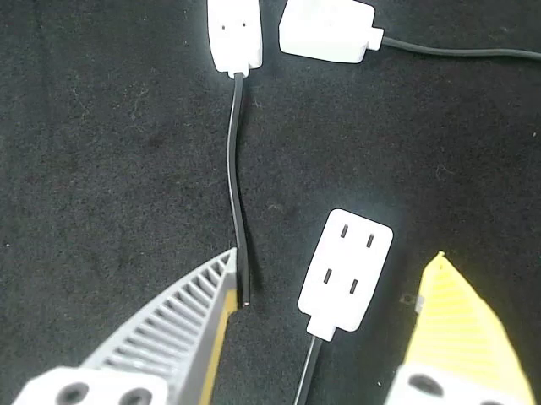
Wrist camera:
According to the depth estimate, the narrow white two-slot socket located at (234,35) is 8.1 in from the camera.
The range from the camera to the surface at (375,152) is 7.9 in.
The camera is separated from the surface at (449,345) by 3.8 in.
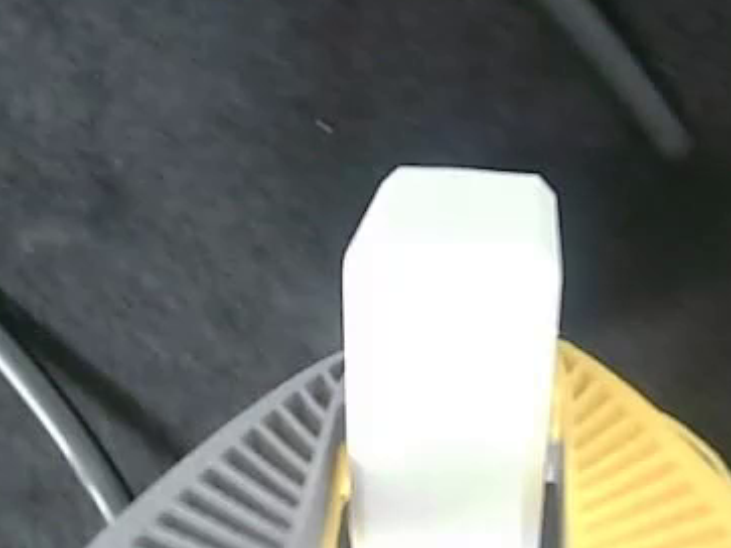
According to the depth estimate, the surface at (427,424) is 4.0 in from the camera.
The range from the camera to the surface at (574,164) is 4.8 in.
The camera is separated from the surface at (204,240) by 5.2 in.
